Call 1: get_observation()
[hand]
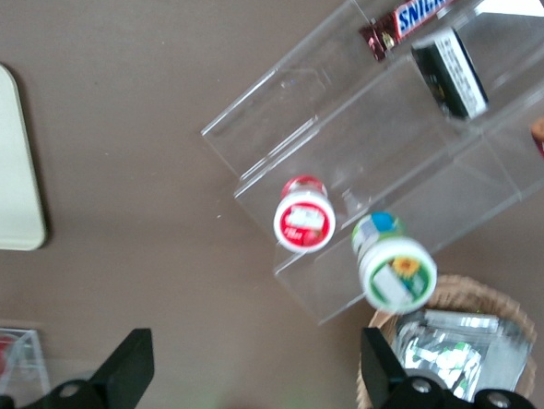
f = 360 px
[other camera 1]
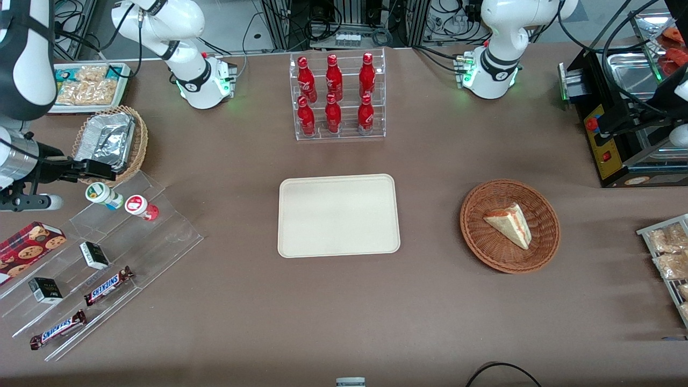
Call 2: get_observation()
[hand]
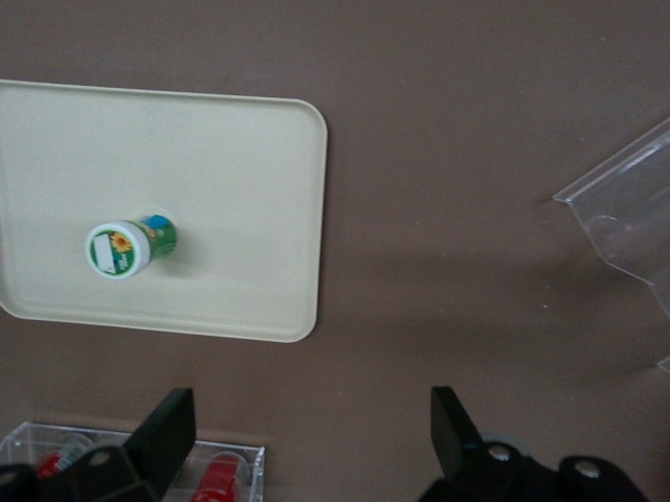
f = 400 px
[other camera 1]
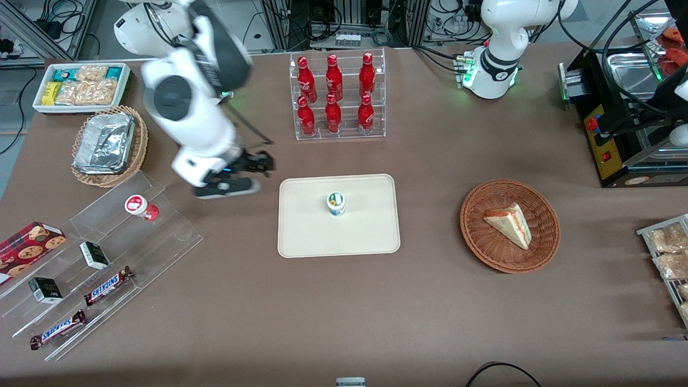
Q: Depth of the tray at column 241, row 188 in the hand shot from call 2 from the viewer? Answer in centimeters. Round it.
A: Roughly 44 centimetres.
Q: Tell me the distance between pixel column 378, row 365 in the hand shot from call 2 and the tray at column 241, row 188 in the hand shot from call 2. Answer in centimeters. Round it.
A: Roughly 26 centimetres.
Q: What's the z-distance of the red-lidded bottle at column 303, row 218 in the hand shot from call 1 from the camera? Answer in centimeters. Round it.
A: Roughly 31 centimetres.
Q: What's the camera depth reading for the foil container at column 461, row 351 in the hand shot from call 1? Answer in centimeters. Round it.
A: Roughly 47 centimetres.
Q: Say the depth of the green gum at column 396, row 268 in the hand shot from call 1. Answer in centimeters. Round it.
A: Roughly 26 centimetres.
